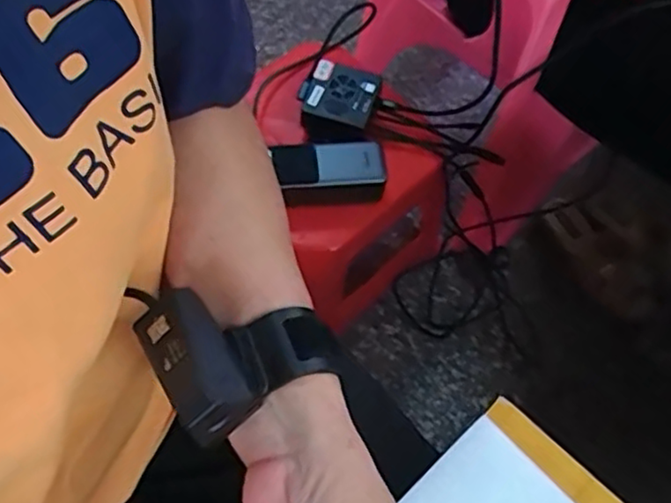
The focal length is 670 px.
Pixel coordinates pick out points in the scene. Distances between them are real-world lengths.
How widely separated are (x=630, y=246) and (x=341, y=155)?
64.2cm

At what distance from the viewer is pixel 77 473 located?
38.8 cm

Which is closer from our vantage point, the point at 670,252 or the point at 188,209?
the point at 188,209

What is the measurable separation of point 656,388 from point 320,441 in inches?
37.28

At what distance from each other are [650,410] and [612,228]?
332 mm

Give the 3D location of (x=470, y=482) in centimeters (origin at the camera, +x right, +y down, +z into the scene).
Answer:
(8.4, 14.4, 41.4)

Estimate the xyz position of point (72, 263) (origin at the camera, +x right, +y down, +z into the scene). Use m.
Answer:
(-0.111, 0.005, 0.281)

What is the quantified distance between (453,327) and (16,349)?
87.6cm

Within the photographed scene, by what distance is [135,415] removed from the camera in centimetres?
40.9

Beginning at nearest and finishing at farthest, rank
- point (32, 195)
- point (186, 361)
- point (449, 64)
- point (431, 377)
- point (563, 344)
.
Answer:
point (32, 195) → point (186, 361) → point (431, 377) → point (563, 344) → point (449, 64)

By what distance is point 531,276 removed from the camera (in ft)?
3.896

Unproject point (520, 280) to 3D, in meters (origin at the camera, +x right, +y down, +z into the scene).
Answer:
(0.329, 0.051, 1.181)

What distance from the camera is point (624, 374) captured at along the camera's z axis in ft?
3.594

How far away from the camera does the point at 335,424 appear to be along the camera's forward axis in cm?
31.4

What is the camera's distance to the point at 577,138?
91.8 cm

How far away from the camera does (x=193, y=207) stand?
36.5 cm

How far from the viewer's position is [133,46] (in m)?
0.267

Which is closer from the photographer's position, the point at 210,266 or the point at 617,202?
the point at 210,266

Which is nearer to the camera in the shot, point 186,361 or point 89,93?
point 89,93

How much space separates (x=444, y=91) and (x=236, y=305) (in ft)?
3.690

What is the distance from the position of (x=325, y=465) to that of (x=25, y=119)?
18.9cm

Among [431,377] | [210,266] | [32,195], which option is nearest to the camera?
[32,195]

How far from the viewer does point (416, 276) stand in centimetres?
110.9
